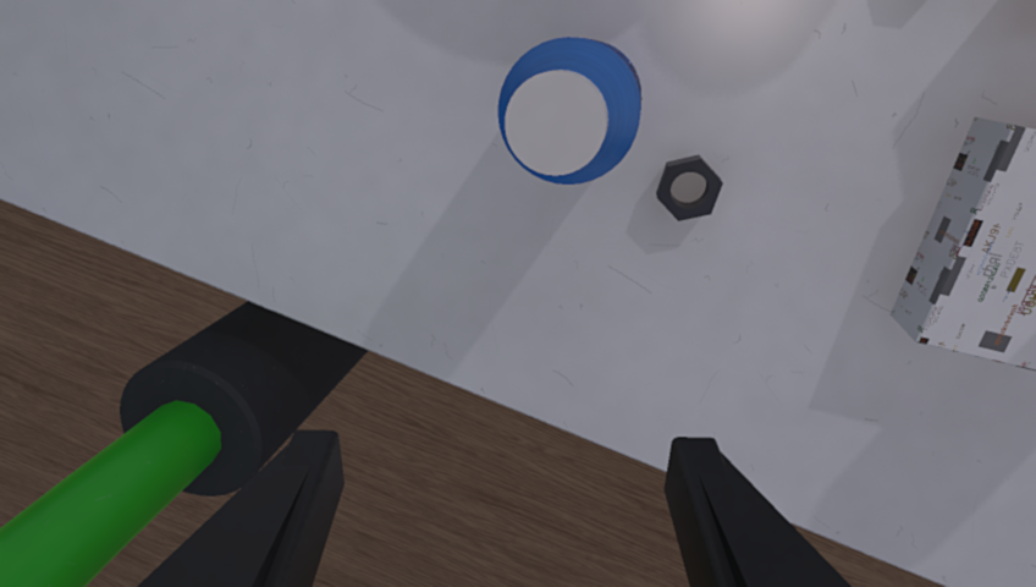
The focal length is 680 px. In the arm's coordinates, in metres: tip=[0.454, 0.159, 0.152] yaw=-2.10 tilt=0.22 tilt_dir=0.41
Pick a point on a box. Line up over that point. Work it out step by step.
Box: pixel (980, 253)
Where the gripper would land: (598, 185)
Offset right in the picture ~ 0.157 m
Offset up in the picture ~ -0.013 m
Picture right, in the arm's axes = (cos(yaw), sin(yaw)) = (cos(-2.10), sin(-2.10)) = (-0.505, -0.863)
Picture up, in the arm's axes = (-sin(yaw), cos(yaw)) = (0.863, -0.505)
Move = offset right * picture right + offset up * picture up = 0.157 * (-0.505, -0.863) + (-0.013) * (0.863, -0.505) = (-0.091, -0.129) m
Goal = tip + move = (0.454, 0.159) + (-0.091, -0.129) = (0.363, 0.030) m
Distance to move = sqrt((-0.091)**2 + (-0.129)**2) = 0.158 m
Lined up to begin with (within 0.02 m)? 0.158 >= 0.02, so no
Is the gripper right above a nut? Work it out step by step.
Nut: pixel (692, 207)
Where the gripper would land: (598, 185)
Offset right in the picture ~ 0.044 m
Offset up in the picture ~ -0.006 m
Picture right, in the arm's axes = (cos(yaw), sin(yaw)) = (cos(-2.10), sin(-2.10)) = (-0.505, -0.863)
Picture up, in the arm's axes = (-sin(yaw), cos(yaw)) = (0.863, -0.505)
Move = offset right * picture right + offset up * picture up = 0.044 * (-0.505, -0.863) + (-0.006) * (0.863, -0.505) = (-0.027, -0.035) m
Goal = tip + move = (0.454, 0.159) + (-0.027, -0.035) = (0.427, 0.124) m
Distance to move = sqrt((-0.027)**2 + (-0.035)**2) = 0.044 m
Lined up (within 0.02 m)? 0.044 >= 0.02, so no
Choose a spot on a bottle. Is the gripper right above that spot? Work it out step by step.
Bottle: pixel (569, 109)
Where the gripper would land: (598, 185)
Offset right in the picture ~ -0.003 m
Offset up in the picture ~ 0.045 m
Picture right, in the arm's axes = (cos(yaw), sin(yaw)) = (cos(-2.10), sin(-2.10)) = (-0.505, -0.863)
Picture up, in the arm's axes = (-sin(yaw), cos(yaw)) = (0.863, -0.505)
Move = offset right * picture right + offset up * picture up = -0.003 * (-0.505, -0.863) + 0.045 * (0.863, -0.505) = (0.040, -0.020) m
Goal = tip + move = (0.454, 0.159) + (0.040, -0.020) = (0.494, 0.139) m
Distance to move = sqrt(0.040**2 + (-0.020)**2) = 0.045 m
Lined up (within 0.02 m)? 0.045 >= 0.02, so no
